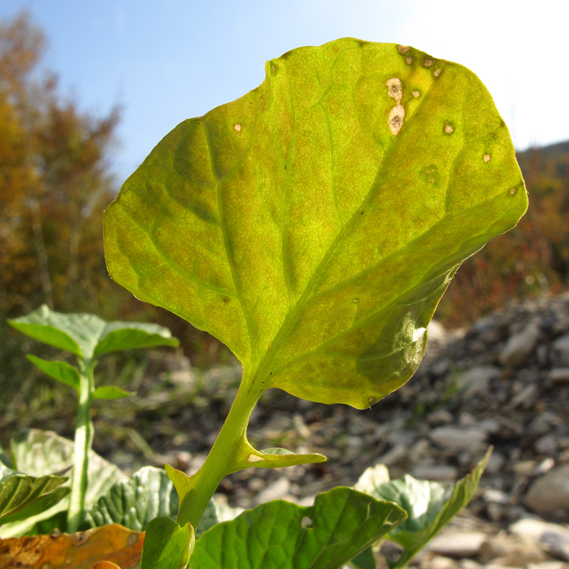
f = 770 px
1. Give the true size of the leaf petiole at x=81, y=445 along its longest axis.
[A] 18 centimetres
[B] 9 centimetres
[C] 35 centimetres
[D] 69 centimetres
[B]
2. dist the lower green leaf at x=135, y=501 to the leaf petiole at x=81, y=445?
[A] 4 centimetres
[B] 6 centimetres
[A]
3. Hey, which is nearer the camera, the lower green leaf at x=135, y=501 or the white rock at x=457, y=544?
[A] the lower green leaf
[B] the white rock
[A]
